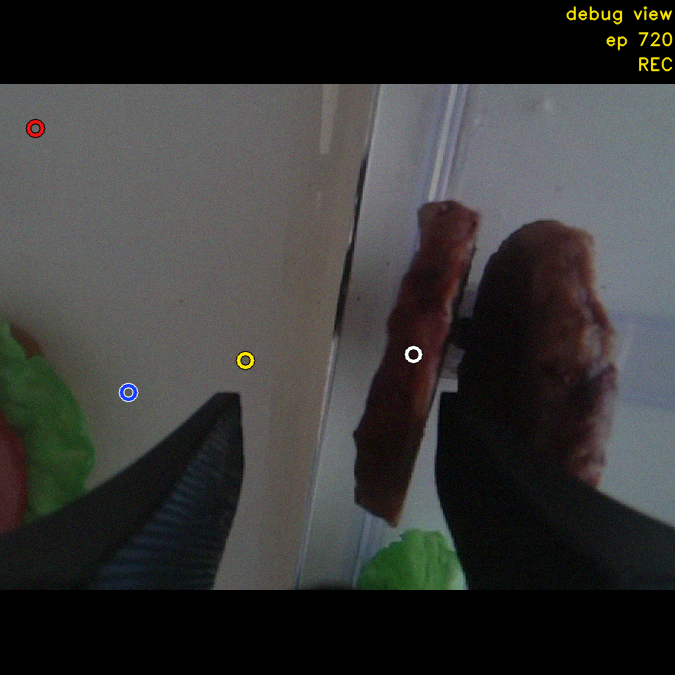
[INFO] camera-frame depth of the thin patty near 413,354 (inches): 4.2
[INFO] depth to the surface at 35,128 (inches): 7.2
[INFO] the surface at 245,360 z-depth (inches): 8.0
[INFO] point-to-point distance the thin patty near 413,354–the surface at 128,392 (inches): 5.7
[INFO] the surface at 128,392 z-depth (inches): 8.2
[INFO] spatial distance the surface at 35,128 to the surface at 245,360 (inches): 4.4
